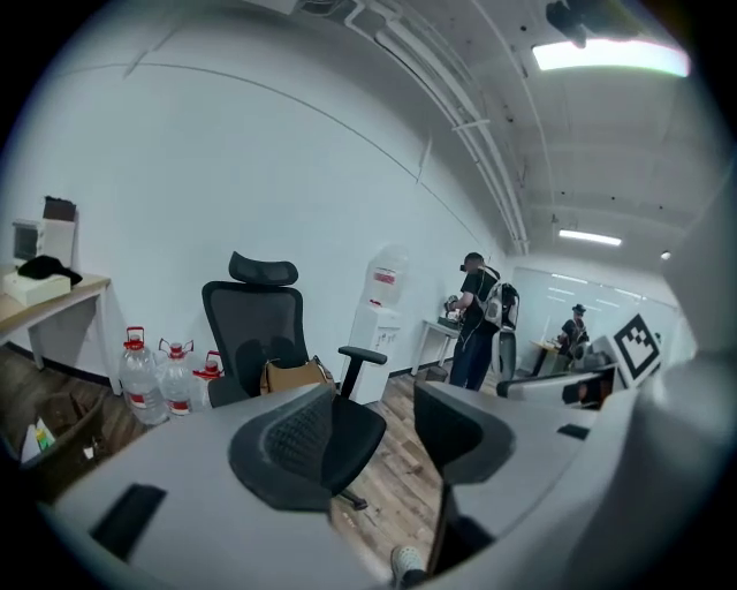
> i need the depth for the surface at (440, 178)
~6 ft.
> What distance separates the bag at (295, 375) from the surface at (323, 255)?
~3 ft.
> Range to the surface at (369, 165)?
~4 ft.
> What is the distance between the camera and the surface at (518, 278)?
~12 ft.
> Where along the depth axis is the surface at (294, 255), counting from the camera?
~4 ft.
> Please tell me the depth of the surface at (317, 296) as seen from the camera.
~4 ft.
> dist the surface at (317, 296) to the surface at (518, 278)?
~16 ft.
